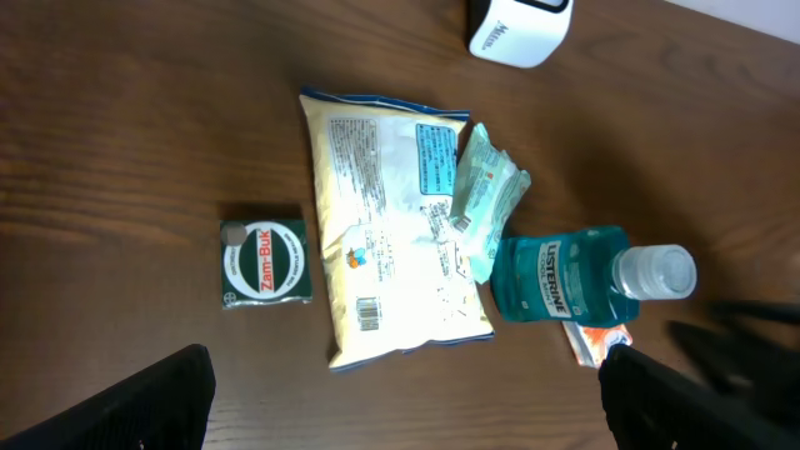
<question>Looking at the picture, what's the actual width of the green Zam-Buk box?
[A] 3.3 cm [B] 5.8 cm [C] 17.8 cm [D] 10.2 cm</question>
<answer>[B] 5.8 cm</answer>
<question>Determine whether the blue Listerine bottle is narrower than 5 cm.
[A] Yes [B] No</question>
<answer>[B] No</answer>
<question>Estimate the true distance between the white snack bag @ (398, 274) and the green Zam-Buk box @ (265, 244).
[A] 20.9 cm [B] 4.7 cm [C] 9.9 cm</question>
<answer>[C] 9.9 cm</answer>
